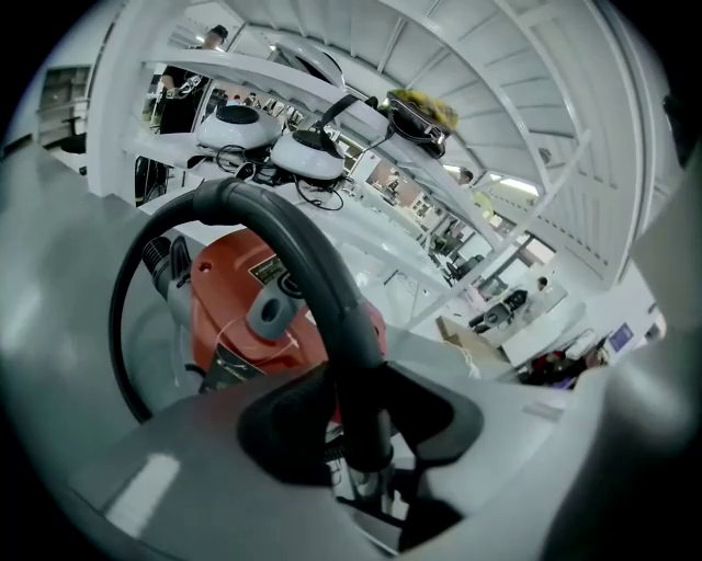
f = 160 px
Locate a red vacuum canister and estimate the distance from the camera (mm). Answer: column 237, row 319, 116 millimetres
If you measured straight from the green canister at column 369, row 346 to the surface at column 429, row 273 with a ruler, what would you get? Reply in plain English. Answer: I can't answer that: there isn't a green canister in the photo.
